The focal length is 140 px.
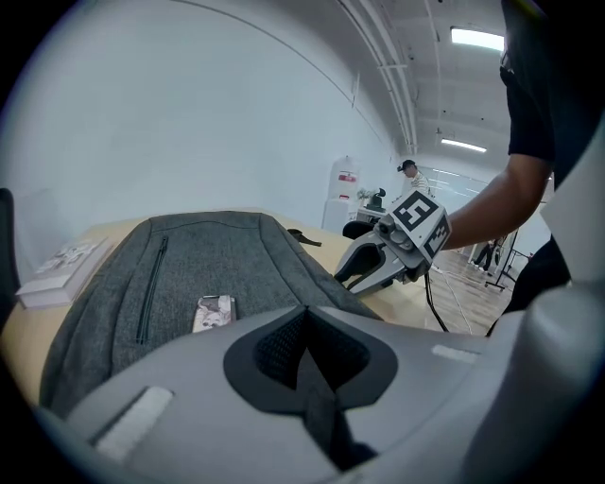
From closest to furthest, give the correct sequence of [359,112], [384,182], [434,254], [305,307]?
1. [305,307]
2. [434,254]
3. [359,112]
4. [384,182]

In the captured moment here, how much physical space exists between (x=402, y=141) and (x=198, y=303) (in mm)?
4775

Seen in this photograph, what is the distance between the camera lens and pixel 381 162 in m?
2.34

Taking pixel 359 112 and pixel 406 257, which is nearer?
pixel 406 257

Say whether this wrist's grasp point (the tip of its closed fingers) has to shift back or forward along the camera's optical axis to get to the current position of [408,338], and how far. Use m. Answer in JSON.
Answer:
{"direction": "back", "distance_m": 0.059}

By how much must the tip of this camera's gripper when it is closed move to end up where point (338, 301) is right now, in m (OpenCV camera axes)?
(0.036, 0.024, 0.056)

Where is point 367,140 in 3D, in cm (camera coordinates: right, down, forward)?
(94.6, -145.5, 176.3)

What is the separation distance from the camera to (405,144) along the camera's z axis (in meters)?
2.93

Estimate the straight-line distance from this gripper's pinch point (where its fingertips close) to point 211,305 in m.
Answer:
0.11

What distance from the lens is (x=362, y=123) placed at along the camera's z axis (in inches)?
60.95

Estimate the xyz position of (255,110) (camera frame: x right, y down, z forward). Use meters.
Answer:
(-0.296, -0.808, 0.692)

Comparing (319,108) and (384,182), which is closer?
(319,108)

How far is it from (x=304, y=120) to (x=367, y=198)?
4.883ft

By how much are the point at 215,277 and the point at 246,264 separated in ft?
0.17

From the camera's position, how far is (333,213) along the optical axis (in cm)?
145.3

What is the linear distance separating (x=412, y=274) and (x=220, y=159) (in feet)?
3.13

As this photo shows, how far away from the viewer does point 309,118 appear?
0.99 meters

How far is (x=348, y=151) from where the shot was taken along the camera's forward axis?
151.0 centimetres

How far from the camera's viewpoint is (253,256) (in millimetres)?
235

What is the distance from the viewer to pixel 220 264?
0.648 ft

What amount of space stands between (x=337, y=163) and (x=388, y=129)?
87.78 inches

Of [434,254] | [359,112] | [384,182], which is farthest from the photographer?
[384,182]

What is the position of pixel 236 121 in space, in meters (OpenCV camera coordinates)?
(-0.386, -0.687, 0.652)

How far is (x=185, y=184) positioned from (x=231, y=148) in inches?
12.88

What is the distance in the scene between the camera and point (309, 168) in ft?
3.90

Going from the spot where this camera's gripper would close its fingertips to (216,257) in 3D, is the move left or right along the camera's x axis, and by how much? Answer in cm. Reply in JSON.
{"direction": "left", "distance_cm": 14.3}

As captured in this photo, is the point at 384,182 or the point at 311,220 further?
the point at 384,182
